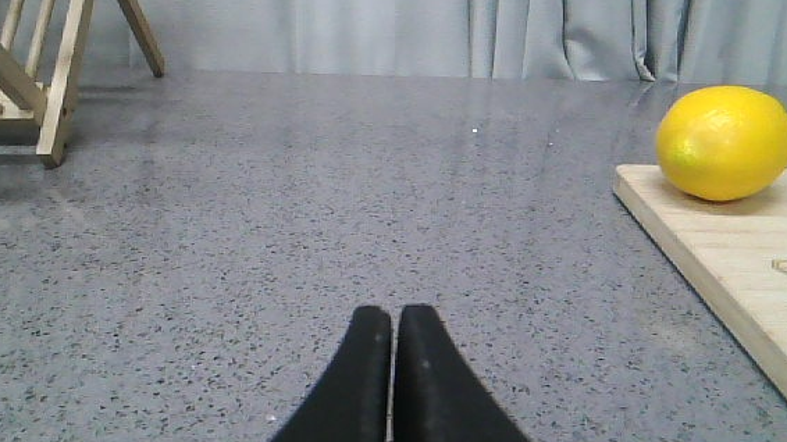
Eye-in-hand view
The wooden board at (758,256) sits 27.8 centimetres from the gripper's fingertips.
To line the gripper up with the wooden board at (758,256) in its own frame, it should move 17.7 centimetres right and 8.8 centimetres down.
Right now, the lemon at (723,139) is 30.3 centimetres from the gripper tips.
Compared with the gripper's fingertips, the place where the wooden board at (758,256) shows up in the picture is higher.
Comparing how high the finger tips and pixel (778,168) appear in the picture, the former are lower.
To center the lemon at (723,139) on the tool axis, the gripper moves 17.6 centimetres right and 4.5 centimetres down.
